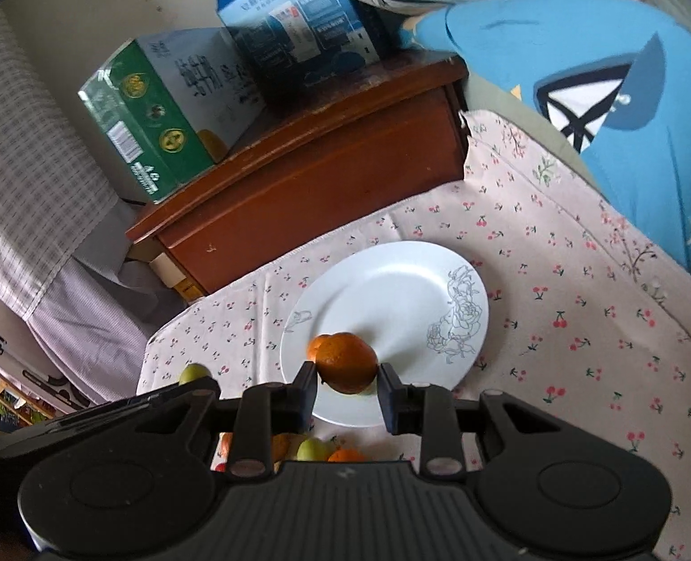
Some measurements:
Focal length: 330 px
- the camera and the surface at (66, 340) less than 400 mm apart?
- no
- When you look at this photo, can you tell me which of the two, the surface at (578, 56) or the surface at (134, 330), is positioned farther away from the camera that took it?
- the surface at (134, 330)
- please estimate depth for the surface at (130, 125)
In mm, please.
- 304 mm
